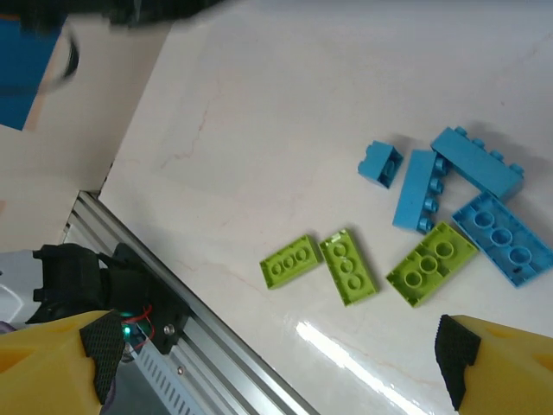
**What lateral offset do the fingertips have to make up to be aligned with the blue brick at pixel [496, 231], in cm? Roughly is fine.**
right: 15 centimeters

**Along the gripper's axis, how far is the blue brick at pixel [496, 231] ahead of the jaws, in cm? Roughly is fine.**
about 14 centimeters

